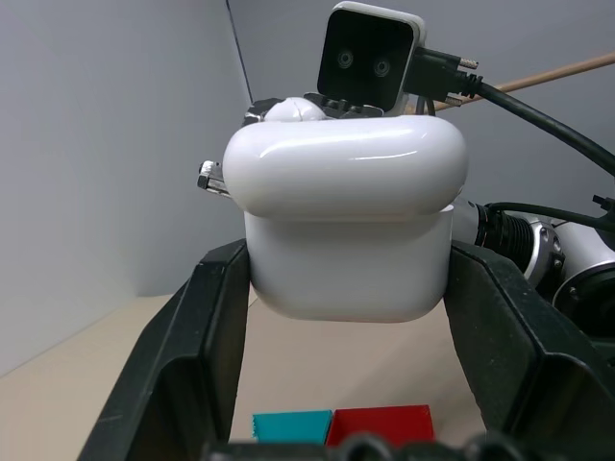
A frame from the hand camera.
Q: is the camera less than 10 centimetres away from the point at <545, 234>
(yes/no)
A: No.
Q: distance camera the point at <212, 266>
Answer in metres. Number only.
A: 0.08
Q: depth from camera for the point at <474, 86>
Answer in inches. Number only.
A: 7
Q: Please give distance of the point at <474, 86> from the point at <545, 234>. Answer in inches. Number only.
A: 5
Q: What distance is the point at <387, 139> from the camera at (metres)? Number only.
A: 0.07
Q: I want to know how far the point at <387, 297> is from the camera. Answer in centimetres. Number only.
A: 9
